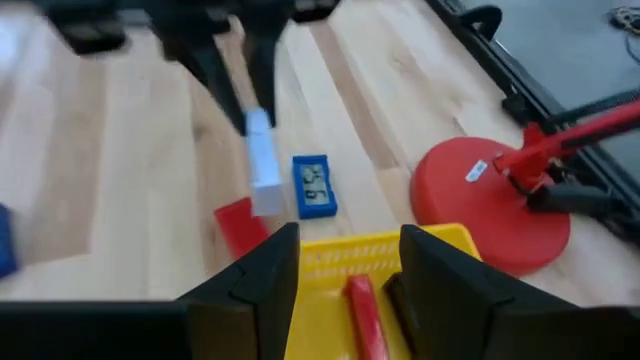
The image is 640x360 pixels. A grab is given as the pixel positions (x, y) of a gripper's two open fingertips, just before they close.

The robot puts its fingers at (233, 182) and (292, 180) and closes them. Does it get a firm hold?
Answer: Yes

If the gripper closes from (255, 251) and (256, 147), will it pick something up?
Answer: Yes

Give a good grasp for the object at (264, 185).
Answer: [[235, 197], [294, 190]]

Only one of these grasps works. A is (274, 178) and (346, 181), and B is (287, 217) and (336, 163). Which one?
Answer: A

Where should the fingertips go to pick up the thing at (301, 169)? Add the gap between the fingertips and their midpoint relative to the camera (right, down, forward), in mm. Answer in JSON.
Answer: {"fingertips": [[273, 176], [355, 203]], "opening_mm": 83, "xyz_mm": [-7, 7, 315]}

